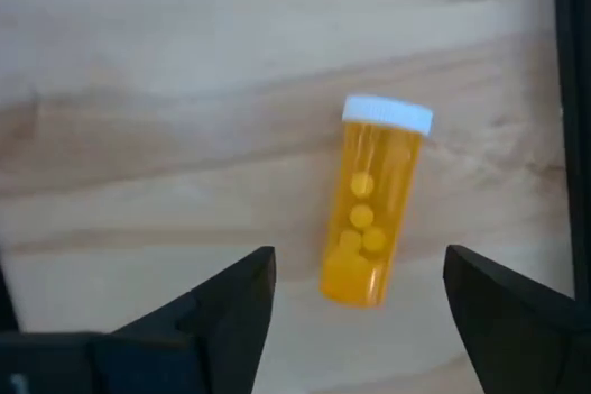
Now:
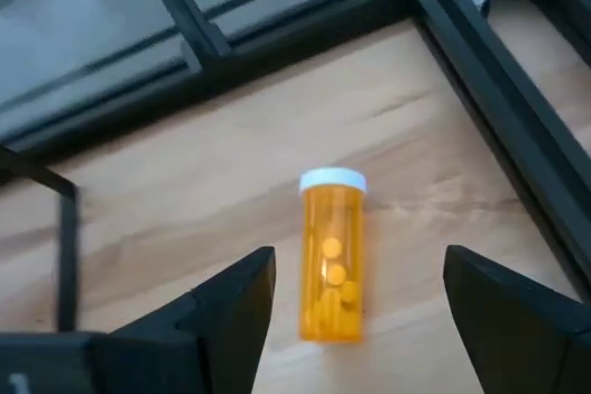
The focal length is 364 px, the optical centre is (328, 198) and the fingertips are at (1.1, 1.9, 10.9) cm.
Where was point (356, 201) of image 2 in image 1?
[414, 148]
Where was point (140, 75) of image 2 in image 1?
out of view
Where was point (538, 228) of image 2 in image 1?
[569, 203]
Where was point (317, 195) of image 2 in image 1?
[370, 131]
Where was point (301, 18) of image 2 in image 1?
out of view
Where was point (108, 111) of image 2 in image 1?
out of view
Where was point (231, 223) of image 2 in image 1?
[223, 116]
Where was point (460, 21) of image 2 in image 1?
out of view
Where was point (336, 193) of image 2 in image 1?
[394, 137]
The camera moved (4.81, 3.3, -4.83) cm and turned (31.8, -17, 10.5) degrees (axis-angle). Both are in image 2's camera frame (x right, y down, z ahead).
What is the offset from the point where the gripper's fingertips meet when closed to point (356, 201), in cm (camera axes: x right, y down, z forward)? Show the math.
Same point in image 1: (414, 148)
Lens distortion: small
With the camera's turn undone = (414, 148) rotated by (-31.8, 17, -10.5) degrees = (563, 337)
Disparity in x = 563 - 356 = 207 px
Pixels from centre = 563 - 328 = 235 px
Depth = (focal length * move right - pixels from centre * move ahead) / disparity = (364 * 4.81 - 235 * (-4.83)) / 207 = (1750.84 - (-1135.05)) / 207 = 2885.89 / 207 = 13.9 cm
Right of the camera = (x - centre x) * depth / focal length = (356 - 328) * 13.9 / 364 = 1.1 cm
Down from the camera = (y - centre y) * depth / focal length = (201 - 198) * 13.9 / 364 = 0.1 cm
Offset = (right, down, depth) - fingertips = (1.1, 0.1, 13.9) - (1.1, 1.9, 10.9) = (0.0, -1.8, 3.0) cm
Between the fingers? no
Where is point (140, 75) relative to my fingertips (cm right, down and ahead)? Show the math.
Same point in image 1: out of view, so can't triangulate
Depth by eye: about 20.0 cm
Right of the camera = (x - centre x) * depth / focal length = (140 - 328) * 20.0 / 364 = -10.3 cm
Down from the camera = (y - centre y) * depth / focal length = (75 - 198) * 20.0 / 364 = -6.8 cm
Offset = (right, down, depth) - fingertips = (-10.3, -6.8, 20.0) - (1.1, 1.9, 10.9) = (-11.4, -8.7, 9.1) cm
Between the fingers? no
